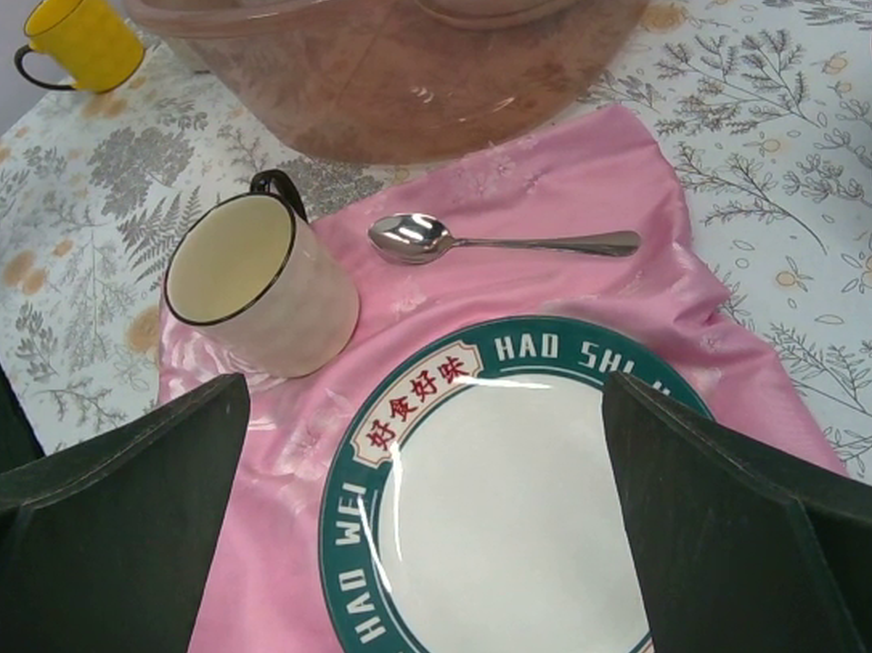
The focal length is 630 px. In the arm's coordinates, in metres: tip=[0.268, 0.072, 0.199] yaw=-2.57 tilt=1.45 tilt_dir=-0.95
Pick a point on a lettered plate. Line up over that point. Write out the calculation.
Lettered plate: at (477, 560)
Spot straight below the gripper: (563, 544)
Gap right in the image ≈ -0.041 m
Gap up in the image ≈ -0.005 m
Image right, in the arm's axes = (cos(yaw), sin(yaw)) = (cos(-2.57), sin(-2.57)) = (-0.841, -0.541)
Image up, in the arm's axes = (-sin(yaw), cos(yaw)) = (0.541, -0.841)
Move = gap right × image right + gap up × image up = -0.041 × (-0.841, -0.541) + (-0.005) × (0.541, -0.841) = (0.032, 0.026) m
Goal = tip + move = (0.268, 0.072) + (0.032, 0.026) = (0.300, 0.098) m
Length of the move = √(0.032² + 0.026²) = 0.041 m
Lined up before the move (within 0.02 m)? 0.041 ≥ 0.02, so no
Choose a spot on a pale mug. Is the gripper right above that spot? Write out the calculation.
Pale mug: at (270, 291)
Spot straight below the gripper: (563, 544)
Gap right in the image ≈ -0.126 m
Gap up in the image ≈ 0.120 m
Image right, in the arm's axes = (cos(yaw), sin(yaw)) = (cos(-2.57), sin(-2.57)) = (-0.841, -0.541)
Image up, in the arm's axes = (-sin(yaw), cos(yaw)) = (0.541, -0.841)
Move = gap right × image right + gap up × image up = -0.126 × (-0.841, -0.541) + 0.120 × (0.541, -0.841) = (0.171, -0.033) m
Goal = tip + move = (0.268, 0.072) + (0.171, -0.033) = (0.439, 0.039) m
Length of the move = √(0.171² + (-0.033)²) = 0.174 m
Lined up (within 0.02 m)? 0.174 ≥ 0.02, so no
